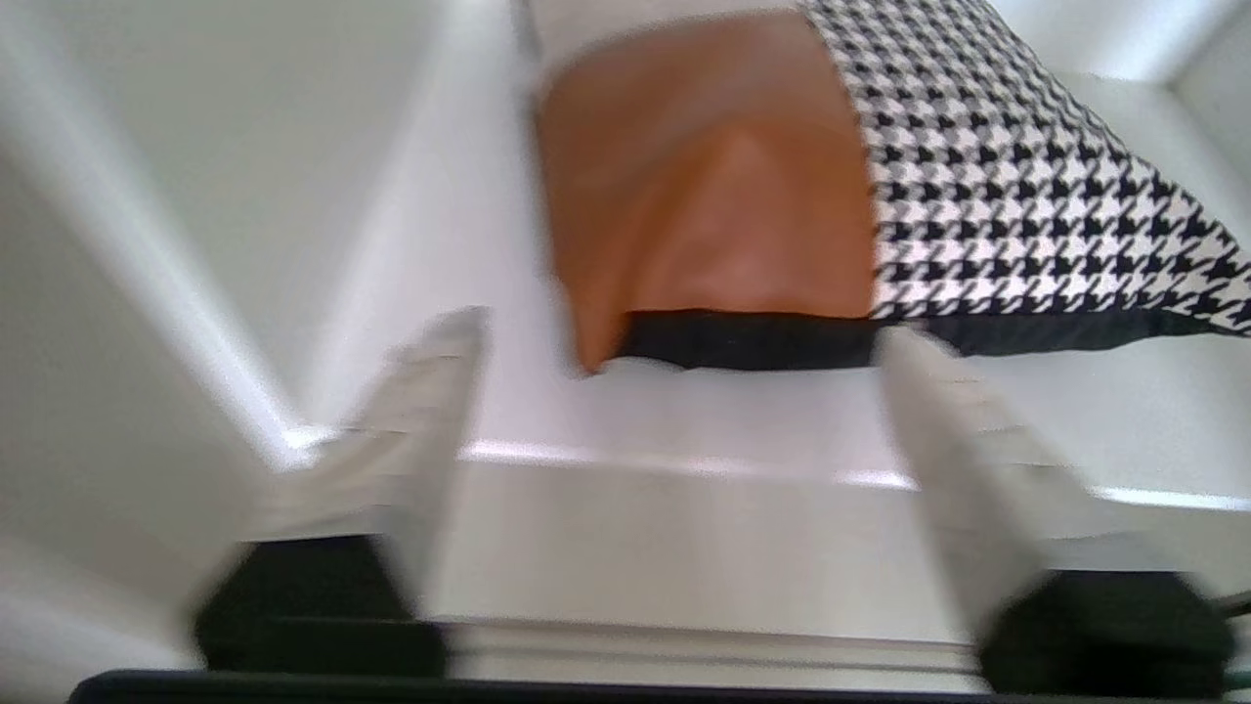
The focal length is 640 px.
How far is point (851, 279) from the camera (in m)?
0.341
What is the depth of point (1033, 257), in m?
0.354
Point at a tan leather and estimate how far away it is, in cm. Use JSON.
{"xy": [706, 172], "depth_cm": 31.4}
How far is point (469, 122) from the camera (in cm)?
46.7
